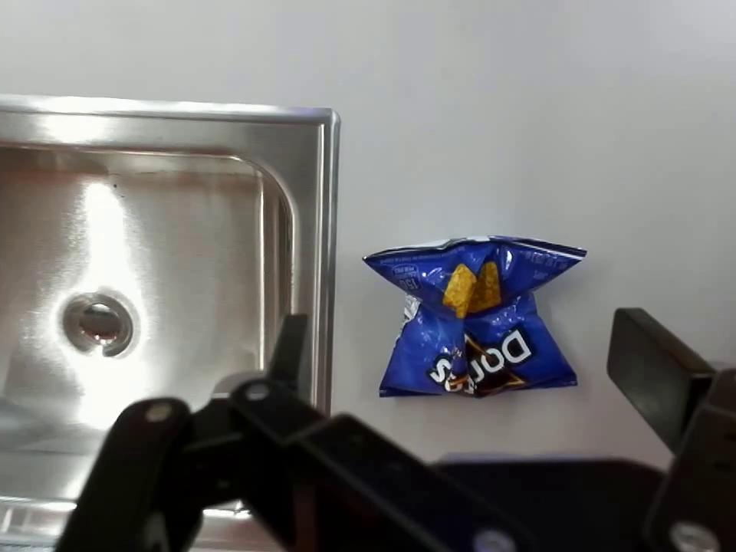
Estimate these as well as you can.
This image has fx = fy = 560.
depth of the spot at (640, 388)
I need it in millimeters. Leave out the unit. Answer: 145
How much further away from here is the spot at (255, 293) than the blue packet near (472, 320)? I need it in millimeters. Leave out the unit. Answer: 151
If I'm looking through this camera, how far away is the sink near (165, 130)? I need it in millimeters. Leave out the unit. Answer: 380
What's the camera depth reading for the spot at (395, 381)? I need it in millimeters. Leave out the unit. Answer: 403
